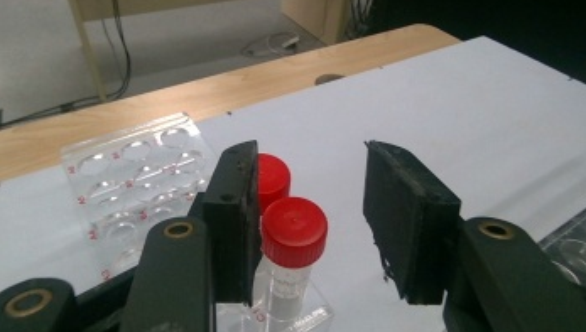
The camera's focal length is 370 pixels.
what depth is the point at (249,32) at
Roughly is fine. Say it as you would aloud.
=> Two hundred four centimetres.
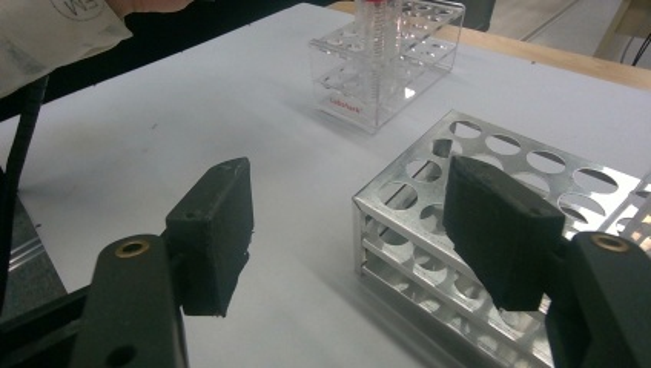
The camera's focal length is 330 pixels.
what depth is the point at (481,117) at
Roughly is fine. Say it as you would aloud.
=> Thirty-three centimetres.
